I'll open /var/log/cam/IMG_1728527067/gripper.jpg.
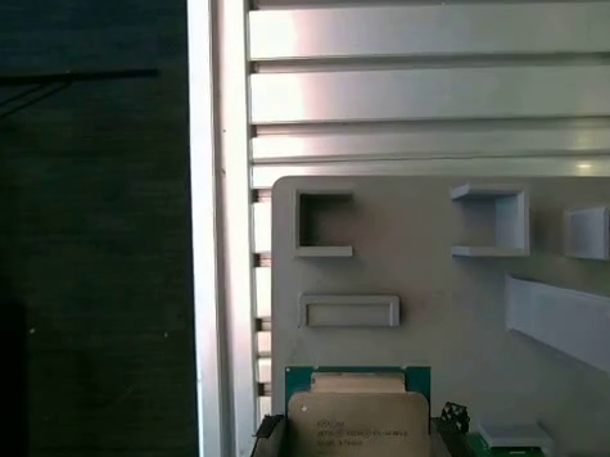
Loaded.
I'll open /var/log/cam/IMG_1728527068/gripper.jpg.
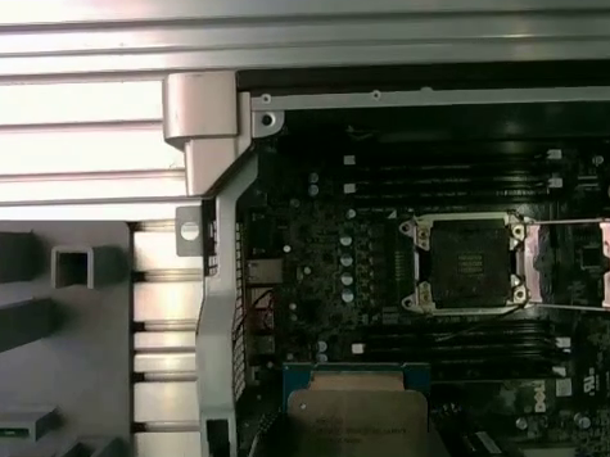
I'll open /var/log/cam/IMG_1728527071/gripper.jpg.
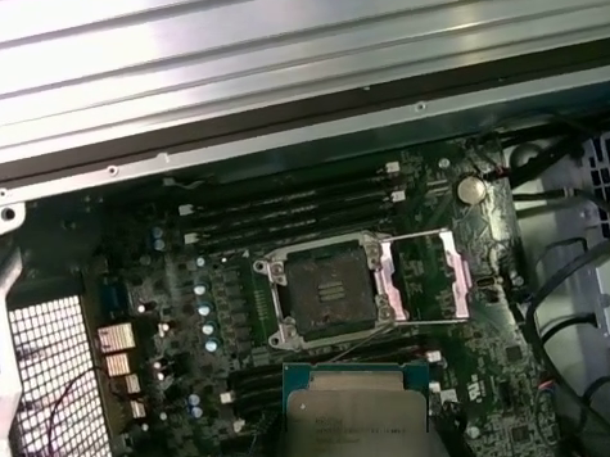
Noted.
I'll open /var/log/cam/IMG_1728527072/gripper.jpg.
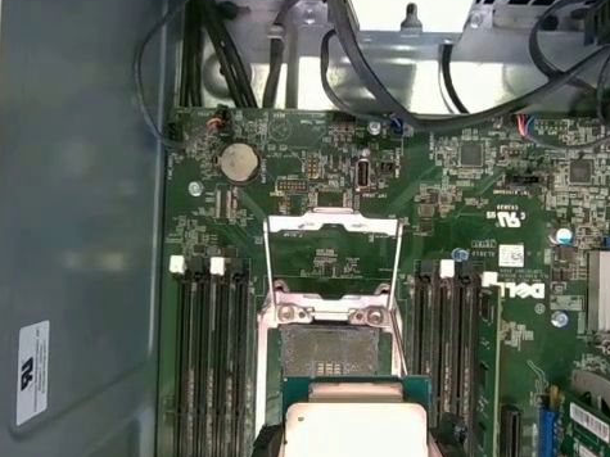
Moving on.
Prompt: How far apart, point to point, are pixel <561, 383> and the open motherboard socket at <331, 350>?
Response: Pixel <561, 383> and the open motherboard socket at <331, 350> sit about 4.8 inches from each other.

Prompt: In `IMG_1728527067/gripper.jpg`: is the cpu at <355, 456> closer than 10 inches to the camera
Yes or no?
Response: yes

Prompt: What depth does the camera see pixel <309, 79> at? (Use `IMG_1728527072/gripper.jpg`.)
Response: Measured from the camera, pixel <309, 79> is 11.4 inches away.

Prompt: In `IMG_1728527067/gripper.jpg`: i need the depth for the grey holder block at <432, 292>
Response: Relative to the camera, the grey holder block at <432, 292> sits at a depth of 11.9 inches.

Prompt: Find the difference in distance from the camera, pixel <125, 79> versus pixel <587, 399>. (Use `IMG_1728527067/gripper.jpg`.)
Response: Measured from the camera, pixel <125, 79> sits behind pixel <587, 399> by 34.4 inches.

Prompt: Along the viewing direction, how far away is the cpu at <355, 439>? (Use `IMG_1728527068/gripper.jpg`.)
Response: The range from the camera to the cpu at <355, 439> is 6.0 inches.

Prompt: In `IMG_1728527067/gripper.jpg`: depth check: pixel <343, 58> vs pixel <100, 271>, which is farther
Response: Of pixel <343, 58> and pixel <100, 271>, the one sitting further away is pixel <100, 271>.

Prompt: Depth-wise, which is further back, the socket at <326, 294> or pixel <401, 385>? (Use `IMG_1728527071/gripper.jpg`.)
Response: Depth comparison of the socket at <326, 294> and pixel <401, 385>: the farther is the socket at <326, 294>.

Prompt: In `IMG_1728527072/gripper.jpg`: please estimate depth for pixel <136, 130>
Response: From the lens, pixel <136, 130> is about 9.5 inches away.

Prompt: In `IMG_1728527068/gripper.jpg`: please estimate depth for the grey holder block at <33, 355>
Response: The grey holder block at <33, 355> lies at roughly 15.8 inches from the camera.

